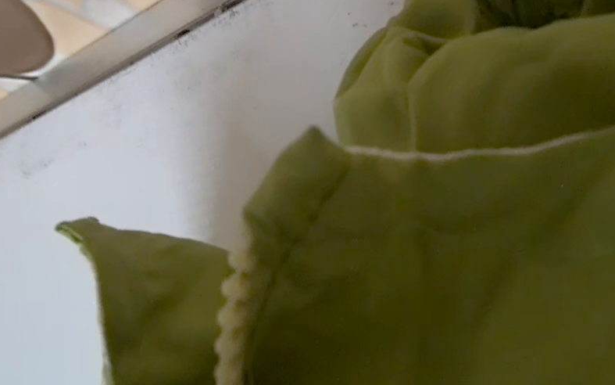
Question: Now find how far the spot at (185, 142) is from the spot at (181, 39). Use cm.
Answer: roughly 4.5 centimetres

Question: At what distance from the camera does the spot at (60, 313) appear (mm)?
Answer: roughly 245 millimetres

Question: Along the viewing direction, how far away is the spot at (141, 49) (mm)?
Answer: roughly 255 millimetres

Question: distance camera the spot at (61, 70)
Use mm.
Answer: roughly 285 millimetres

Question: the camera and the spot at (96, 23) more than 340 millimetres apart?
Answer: nope

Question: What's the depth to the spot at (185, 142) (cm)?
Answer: roughly 21.9 centimetres

